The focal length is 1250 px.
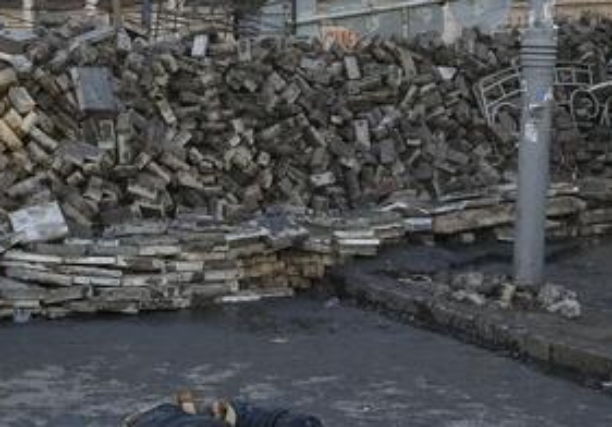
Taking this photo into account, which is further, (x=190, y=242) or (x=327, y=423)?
(x=190, y=242)

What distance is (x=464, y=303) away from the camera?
8.87 m

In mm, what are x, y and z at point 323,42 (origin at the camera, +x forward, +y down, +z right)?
(13045, -1772, 187)

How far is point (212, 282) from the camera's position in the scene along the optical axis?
31.9ft

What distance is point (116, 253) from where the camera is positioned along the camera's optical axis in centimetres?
941

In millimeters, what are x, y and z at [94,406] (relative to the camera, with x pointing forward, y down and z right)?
(6722, 1031, -1124)

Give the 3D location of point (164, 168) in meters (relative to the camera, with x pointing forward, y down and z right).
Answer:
(10.88, -0.38, -1.21)

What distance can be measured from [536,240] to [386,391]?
2.38 m

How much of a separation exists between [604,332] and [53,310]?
3.90m

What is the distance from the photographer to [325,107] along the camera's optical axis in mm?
11909

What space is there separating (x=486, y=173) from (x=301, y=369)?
4961 millimetres

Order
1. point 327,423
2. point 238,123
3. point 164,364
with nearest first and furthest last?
1. point 327,423
2. point 164,364
3. point 238,123

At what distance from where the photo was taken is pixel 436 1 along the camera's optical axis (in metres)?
15.5

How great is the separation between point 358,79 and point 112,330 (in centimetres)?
447

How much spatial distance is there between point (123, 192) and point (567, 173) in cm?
455

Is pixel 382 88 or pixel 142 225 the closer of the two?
pixel 142 225

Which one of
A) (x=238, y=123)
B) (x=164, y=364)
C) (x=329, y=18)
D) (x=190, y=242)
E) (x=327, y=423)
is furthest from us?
(x=329, y=18)

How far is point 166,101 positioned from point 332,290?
2450 millimetres

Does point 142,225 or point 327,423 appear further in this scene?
point 142,225

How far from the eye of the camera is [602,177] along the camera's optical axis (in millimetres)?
12392

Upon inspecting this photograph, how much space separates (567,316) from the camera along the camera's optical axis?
855 cm

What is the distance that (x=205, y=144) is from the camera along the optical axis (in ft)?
37.0

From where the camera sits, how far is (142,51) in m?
11.4
